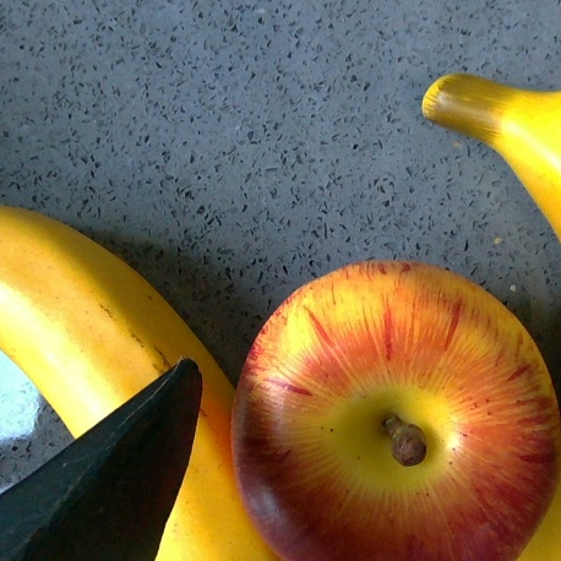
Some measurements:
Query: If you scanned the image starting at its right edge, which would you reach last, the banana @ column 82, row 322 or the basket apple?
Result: the banana
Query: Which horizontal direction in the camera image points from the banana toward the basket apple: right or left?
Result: right
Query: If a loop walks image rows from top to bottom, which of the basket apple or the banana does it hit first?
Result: the banana
